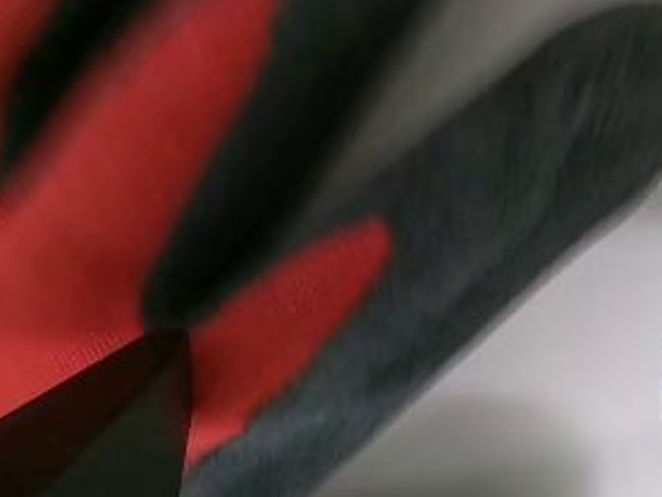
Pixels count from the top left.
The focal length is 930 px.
depth check: the spot at (467,450) vs the spot at (166,185), which is farther -> The spot at (467,450).
What's farther from the viewpoint: the spot at (80,46) or the spot at (460,486)? -> The spot at (460,486).
From the camera, how far is the spot at (20,37)? -> 11.3 centimeters.
The spot at (182,197) — depth? -> 11.2 centimeters.
Tell me the distance from the camera to the spot at (228,486). -> 11.5 centimeters.
I'm wondering how far the spot at (20,37) is from the spot at (182,197). -> 2.8 centimeters.
distance from the spot at (80,46) to the spot at (467,450)? -> 8.0 centimeters.
Distance between the spot at (460,486) and the spot at (166,185) please -> 6.7 centimeters.
